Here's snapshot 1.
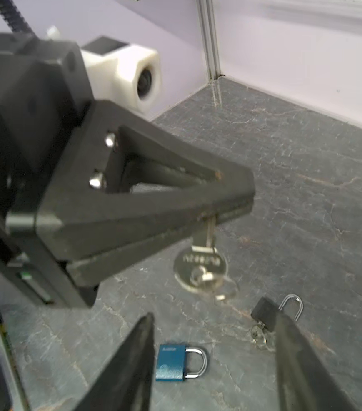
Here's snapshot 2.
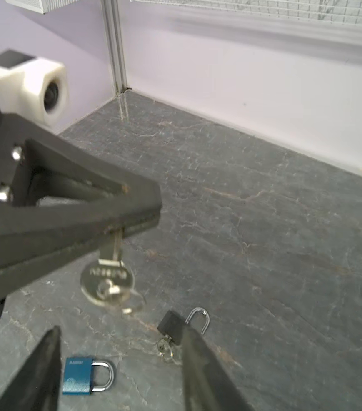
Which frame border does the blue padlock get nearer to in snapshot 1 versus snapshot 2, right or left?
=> Right.
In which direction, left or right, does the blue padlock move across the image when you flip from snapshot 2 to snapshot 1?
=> Right.
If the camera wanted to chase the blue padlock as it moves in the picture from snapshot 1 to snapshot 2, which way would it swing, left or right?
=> Left.
